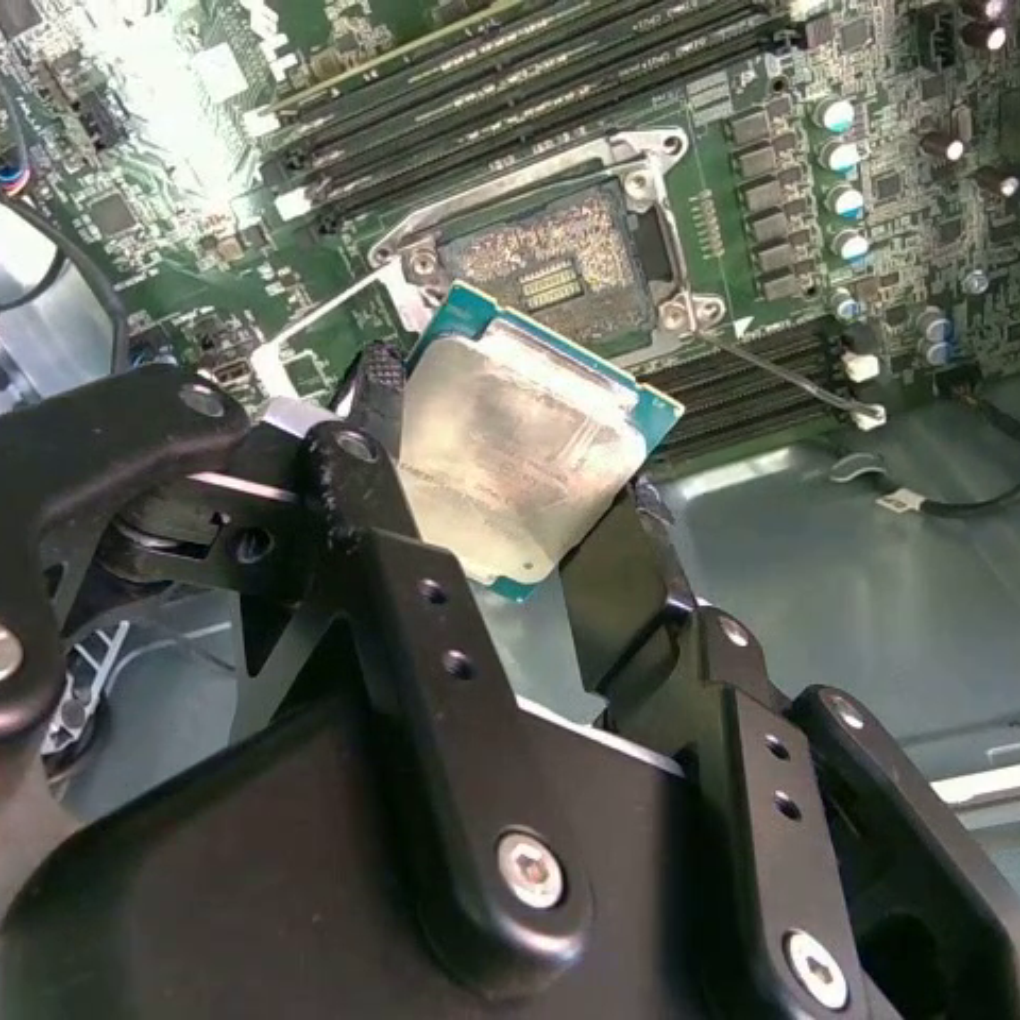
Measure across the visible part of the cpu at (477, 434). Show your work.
Physical size ≈ 4.2 cm
Edges: (404, 392), (608, 509)
Size in the image = √((608 − 404)² + (509 − 392)²) = 235 px
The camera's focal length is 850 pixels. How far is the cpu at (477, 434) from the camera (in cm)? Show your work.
Distance from the camera = focal length × physical size / size in the image = 850 × 4.2 / 235 = 15.2 cm
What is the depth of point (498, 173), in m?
0.253
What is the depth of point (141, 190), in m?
0.261
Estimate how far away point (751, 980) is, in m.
0.065
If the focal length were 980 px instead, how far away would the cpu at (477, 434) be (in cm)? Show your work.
Distance from the camera = focal length × physical size / size in the image = 980 × 4.2 / 235 = 17.5 cm
